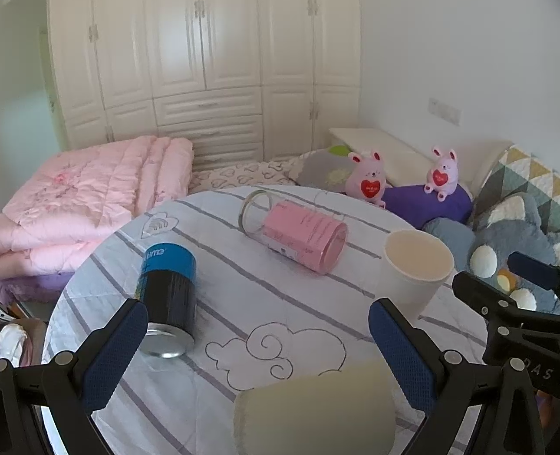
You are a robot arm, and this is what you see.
> Tell me how far into the scene the cream cup at pixel (314, 413) sits, measured from the camera.
A: 19 centimetres
B: 14 centimetres
C: 39 centimetres
D: 27 centimetres
B
> Tell me how far into the scene point (192, 251) sits, measured from the camera.
A: 209 centimetres
B: 35 centimetres
C: 115 centimetres
D: 64 centimetres
B
> Tell me how far into the scene point (145, 45) sits, measured from the camera.
A: 135 centimetres
B: 302 centimetres
C: 202 centimetres
D: 451 centimetres
A
> Tell me how far into the scene point (128, 85) sits, measured from the camera.
A: 37 centimetres
B: 147 centimetres
C: 74 centimetres
B
> Tell me how far into the scene point (220, 252) sits, measured from the camera.
A: 10 centimetres
B: 35 centimetres
C: 19 centimetres
B
> Tell me how far into the scene point (75, 117) sits, measured from the camera.
A: 69 centimetres
B: 101 centimetres
C: 214 centimetres
D: 147 centimetres
D
